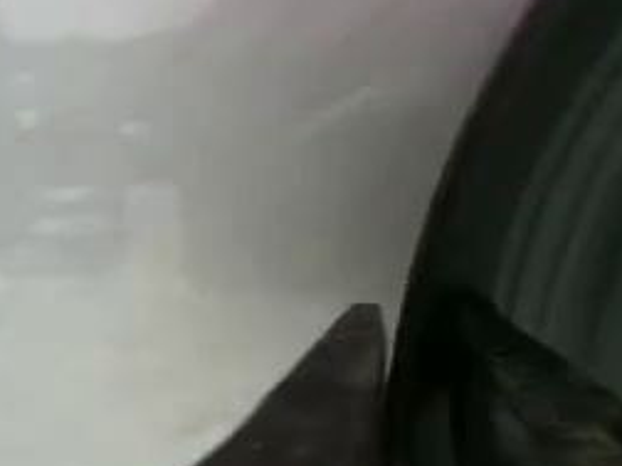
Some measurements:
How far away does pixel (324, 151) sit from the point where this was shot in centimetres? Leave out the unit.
11.6
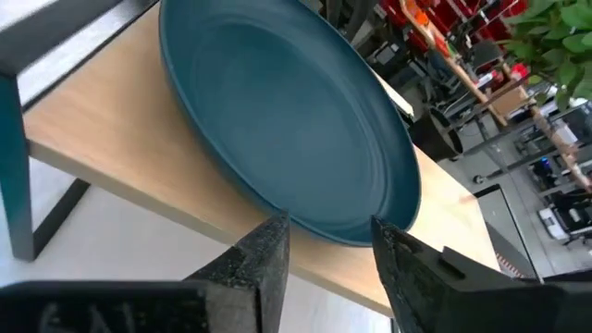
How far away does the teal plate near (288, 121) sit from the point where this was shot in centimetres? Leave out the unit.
19.9
